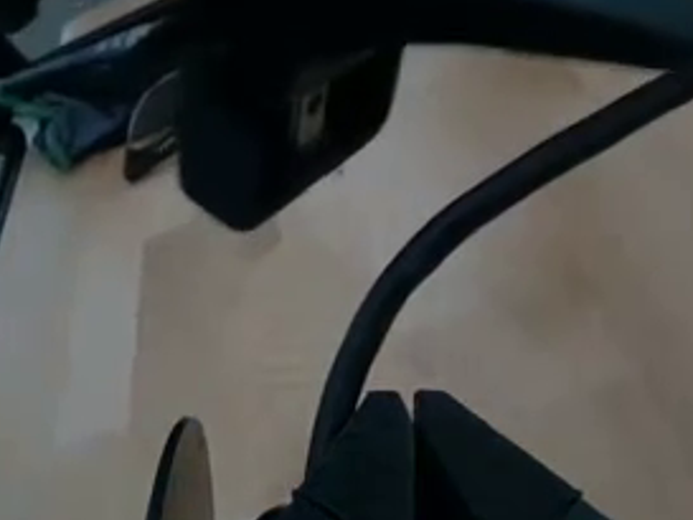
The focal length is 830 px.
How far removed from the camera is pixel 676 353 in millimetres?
297

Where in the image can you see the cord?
(531, 156)

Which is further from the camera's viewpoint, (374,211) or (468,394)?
(374,211)

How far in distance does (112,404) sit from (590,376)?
8.87 inches

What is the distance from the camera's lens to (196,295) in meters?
0.433

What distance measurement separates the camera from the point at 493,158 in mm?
416

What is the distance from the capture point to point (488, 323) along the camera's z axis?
34.2 centimetres

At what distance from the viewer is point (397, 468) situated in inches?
3.14

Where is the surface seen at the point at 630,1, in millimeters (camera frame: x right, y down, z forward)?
(44, -40, 129)

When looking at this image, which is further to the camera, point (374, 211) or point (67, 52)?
point (67, 52)

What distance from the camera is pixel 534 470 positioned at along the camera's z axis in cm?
7.9

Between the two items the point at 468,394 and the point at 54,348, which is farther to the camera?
the point at 54,348

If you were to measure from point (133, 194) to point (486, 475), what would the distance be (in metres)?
0.486

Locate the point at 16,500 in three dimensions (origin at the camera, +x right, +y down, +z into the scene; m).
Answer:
(-0.154, 0.112, 0.377)

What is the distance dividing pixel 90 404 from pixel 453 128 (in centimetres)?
23.6

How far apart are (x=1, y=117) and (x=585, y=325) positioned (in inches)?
20.94

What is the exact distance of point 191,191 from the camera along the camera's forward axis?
0.192m

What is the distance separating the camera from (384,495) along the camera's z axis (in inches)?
2.89
